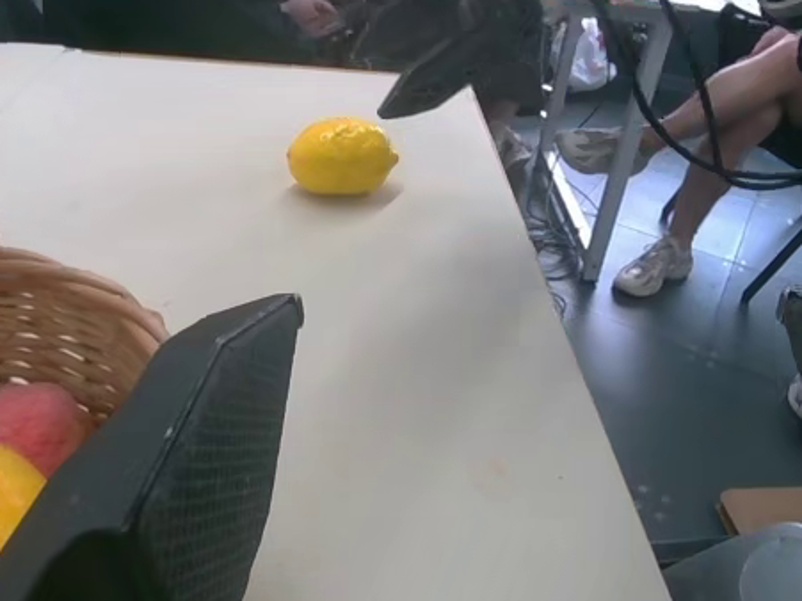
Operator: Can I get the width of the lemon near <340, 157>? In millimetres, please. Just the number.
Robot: 74
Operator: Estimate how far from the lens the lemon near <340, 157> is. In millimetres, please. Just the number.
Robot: 467
